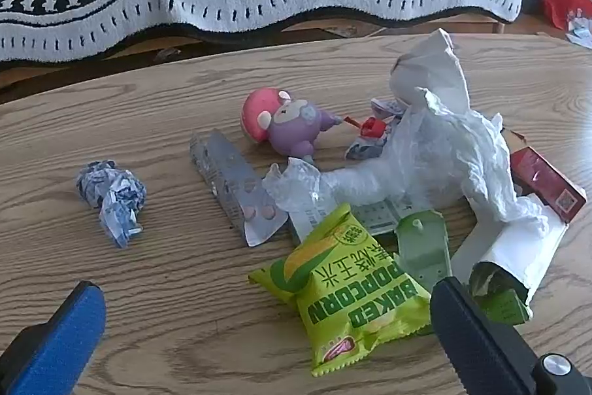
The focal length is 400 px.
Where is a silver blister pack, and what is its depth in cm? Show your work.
Location: (240, 188)
Opposite edges: (216, 199), (255, 170)
Size in pixels = √((255 - 216)² + (199 - 170)²) = 49 px
Physical size ≈ 3.6 cm
Distance from the camera = focal length · physical size / size in pixels = 400 · 3.6 / 49 = 29.4 cm
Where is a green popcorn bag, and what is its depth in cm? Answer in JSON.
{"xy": [344, 292], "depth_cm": 19.5}
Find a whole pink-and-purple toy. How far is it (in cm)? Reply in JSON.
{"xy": [289, 125], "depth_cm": 31.6}
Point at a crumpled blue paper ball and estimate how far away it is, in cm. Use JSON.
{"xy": [114, 197], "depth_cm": 26.6}
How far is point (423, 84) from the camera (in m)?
0.269
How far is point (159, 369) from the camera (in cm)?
20.7
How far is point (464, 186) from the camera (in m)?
0.235
